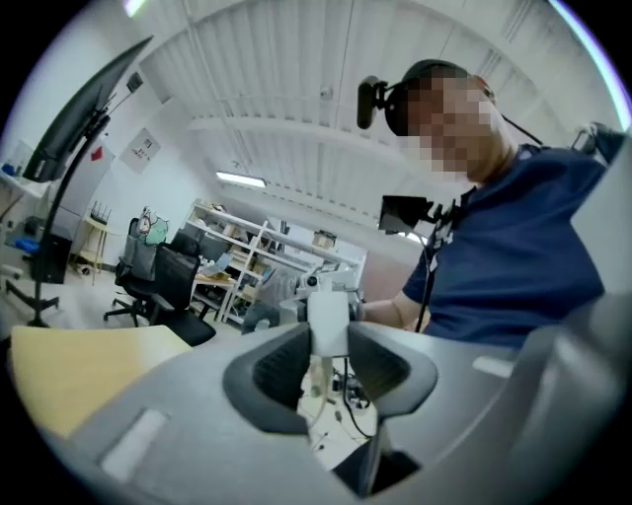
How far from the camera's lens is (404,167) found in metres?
1.468

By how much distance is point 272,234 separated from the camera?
274.0cm

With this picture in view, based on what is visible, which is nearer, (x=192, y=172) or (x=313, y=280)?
(x=313, y=280)

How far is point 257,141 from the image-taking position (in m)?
1.968

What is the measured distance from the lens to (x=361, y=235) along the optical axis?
3.195 m

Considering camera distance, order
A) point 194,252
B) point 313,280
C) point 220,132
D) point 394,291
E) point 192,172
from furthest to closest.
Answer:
point 394,291 → point 192,172 → point 220,132 → point 194,252 → point 313,280

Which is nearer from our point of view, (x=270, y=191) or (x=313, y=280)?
(x=313, y=280)

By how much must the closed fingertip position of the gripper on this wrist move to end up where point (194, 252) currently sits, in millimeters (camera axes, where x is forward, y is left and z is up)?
(1095, 1280, 40)

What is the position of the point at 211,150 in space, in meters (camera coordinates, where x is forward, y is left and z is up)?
(2.309, 2.292, 2.084)

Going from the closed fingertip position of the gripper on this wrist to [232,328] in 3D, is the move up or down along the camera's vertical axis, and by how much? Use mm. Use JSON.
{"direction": "down", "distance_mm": 1228}

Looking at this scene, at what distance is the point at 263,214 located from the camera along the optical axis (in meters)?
3.647

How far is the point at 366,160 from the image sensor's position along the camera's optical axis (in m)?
1.782

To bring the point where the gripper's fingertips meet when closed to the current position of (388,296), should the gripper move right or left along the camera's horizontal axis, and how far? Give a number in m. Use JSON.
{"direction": "right", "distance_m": 2.096}

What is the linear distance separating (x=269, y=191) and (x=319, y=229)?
138.7 centimetres

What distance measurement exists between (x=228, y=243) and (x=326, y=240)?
1.929 m

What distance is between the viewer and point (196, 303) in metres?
1.764

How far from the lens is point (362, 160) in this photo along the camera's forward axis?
5.929 ft

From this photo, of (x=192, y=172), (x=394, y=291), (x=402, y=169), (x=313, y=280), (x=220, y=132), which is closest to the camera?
(x=313, y=280)

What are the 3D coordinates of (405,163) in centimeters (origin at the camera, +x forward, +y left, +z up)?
(143.6, -94.9, 100.8)

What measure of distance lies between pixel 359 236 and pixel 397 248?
0.918 m

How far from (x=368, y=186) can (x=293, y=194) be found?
1560 mm

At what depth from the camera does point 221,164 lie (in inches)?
106.37

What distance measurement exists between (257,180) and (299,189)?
0.884 metres

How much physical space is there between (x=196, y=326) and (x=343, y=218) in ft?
9.442

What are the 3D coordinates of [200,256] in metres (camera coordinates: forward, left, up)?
(2.043, 1.993, -0.103)

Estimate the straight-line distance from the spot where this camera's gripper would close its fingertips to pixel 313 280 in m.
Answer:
0.122
